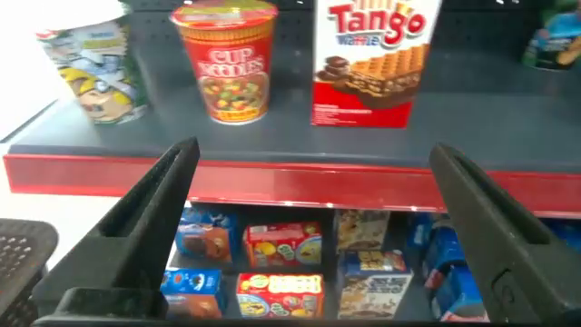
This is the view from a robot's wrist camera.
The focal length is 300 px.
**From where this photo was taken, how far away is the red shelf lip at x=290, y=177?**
roughly 26.9 centimetres

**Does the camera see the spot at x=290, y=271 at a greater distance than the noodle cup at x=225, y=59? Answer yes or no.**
yes

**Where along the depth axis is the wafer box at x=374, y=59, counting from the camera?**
roughly 26.0 centimetres

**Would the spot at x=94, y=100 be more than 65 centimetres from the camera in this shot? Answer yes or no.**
no

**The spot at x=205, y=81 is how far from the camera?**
roughly 28.1 centimetres

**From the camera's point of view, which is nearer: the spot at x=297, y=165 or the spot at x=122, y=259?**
the spot at x=122, y=259

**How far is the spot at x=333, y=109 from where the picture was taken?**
roughly 29.5 centimetres

